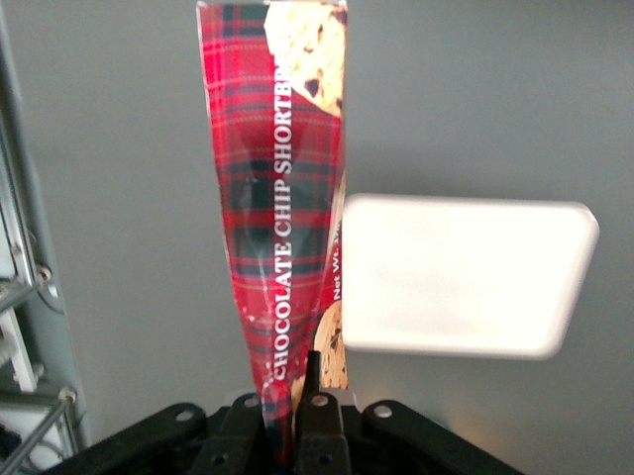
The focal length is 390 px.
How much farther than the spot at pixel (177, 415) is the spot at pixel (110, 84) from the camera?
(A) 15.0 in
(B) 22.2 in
(A)
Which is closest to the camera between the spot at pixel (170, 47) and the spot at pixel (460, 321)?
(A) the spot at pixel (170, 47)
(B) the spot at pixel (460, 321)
(A)
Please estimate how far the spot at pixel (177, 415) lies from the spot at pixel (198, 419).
0.2 in
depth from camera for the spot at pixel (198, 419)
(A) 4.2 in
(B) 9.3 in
(A)
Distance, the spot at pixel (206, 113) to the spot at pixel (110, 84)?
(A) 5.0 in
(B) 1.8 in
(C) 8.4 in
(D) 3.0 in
(A)
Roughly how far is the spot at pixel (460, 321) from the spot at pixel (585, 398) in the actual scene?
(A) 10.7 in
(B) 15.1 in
(A)
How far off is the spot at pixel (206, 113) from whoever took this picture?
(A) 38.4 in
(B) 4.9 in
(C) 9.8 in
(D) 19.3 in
(D)
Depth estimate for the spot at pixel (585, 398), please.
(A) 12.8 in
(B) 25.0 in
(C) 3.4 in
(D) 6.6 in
(B)
